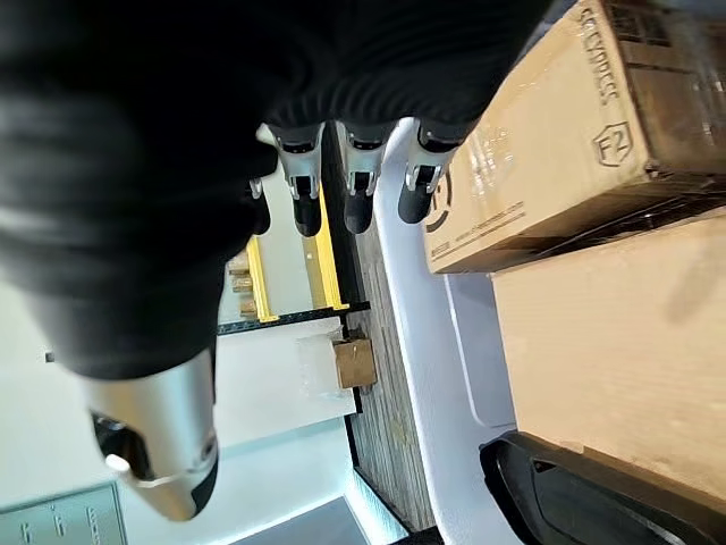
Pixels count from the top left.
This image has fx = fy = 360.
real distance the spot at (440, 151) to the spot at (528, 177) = 20.0 cm
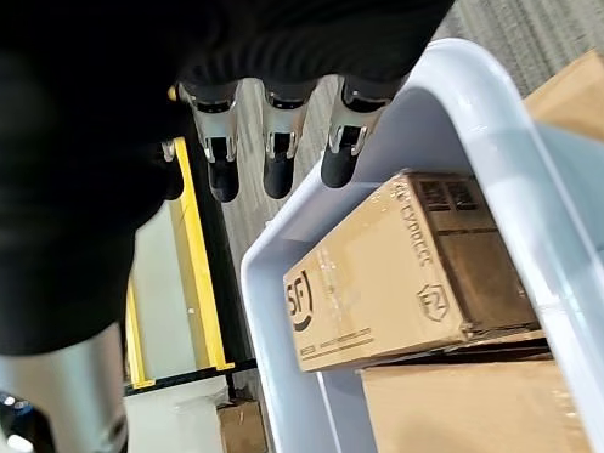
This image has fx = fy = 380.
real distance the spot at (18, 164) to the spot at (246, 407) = 139.1 cm
